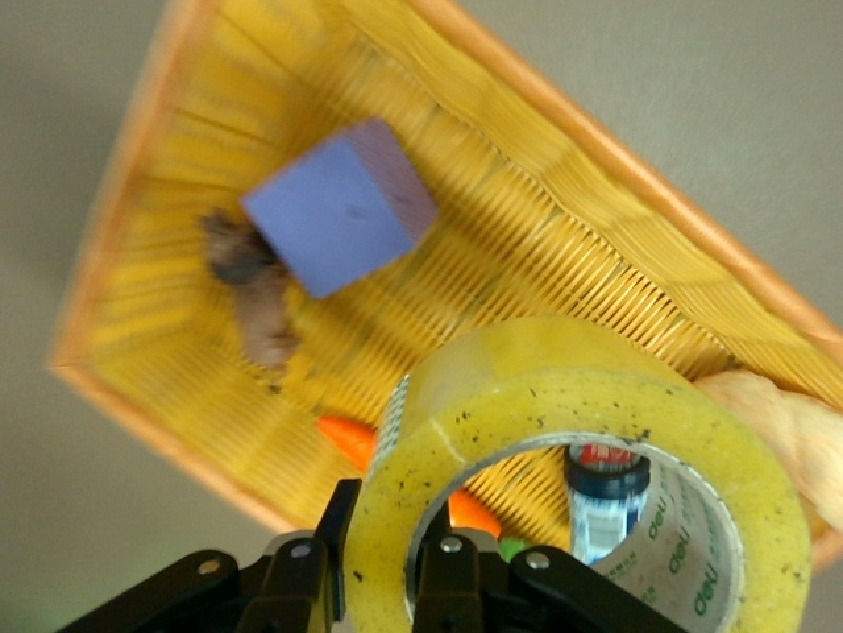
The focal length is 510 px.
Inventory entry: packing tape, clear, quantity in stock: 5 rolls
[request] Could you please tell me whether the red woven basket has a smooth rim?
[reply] The woven basket is actually yellow rather than red, and it has a smooth orange-brown rim.
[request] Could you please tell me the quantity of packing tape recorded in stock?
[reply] The recorded quantity of packing tape in stock is 5 rolls.
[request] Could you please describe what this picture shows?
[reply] A black gripper holds a large roll of yellowish clear tape over a yellow woven basket containing a purple-blue block, a brown toy-like item, an orange carrot-shaped item, a small container with a black band and a pale bread-like item.
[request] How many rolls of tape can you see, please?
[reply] There is one roll of tape.
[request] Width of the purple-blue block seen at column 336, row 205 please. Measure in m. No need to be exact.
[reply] 0.08 m
